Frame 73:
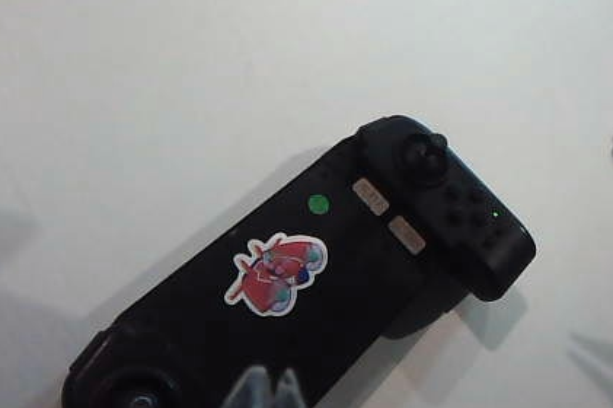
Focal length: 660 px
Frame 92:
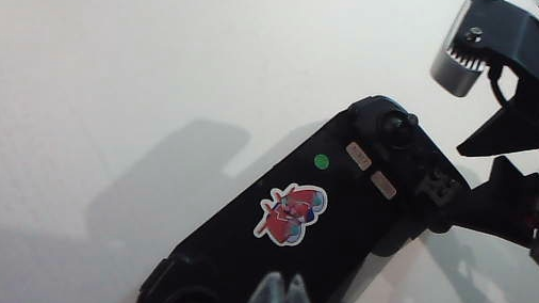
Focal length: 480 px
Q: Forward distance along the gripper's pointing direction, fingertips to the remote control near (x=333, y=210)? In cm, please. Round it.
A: 17 cm
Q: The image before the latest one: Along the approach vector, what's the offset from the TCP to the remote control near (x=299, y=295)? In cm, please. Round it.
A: 15 cm
